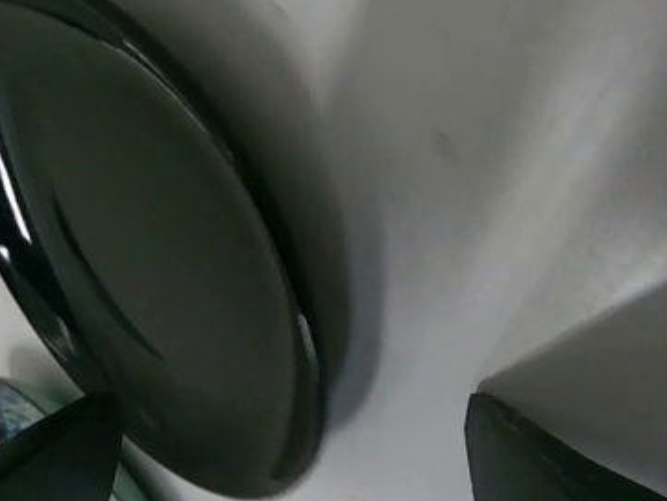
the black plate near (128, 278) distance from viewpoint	20.6 cm
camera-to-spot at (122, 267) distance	20.5 cm
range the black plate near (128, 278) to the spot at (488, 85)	12.8 cm
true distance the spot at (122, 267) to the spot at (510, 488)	13.2 cm
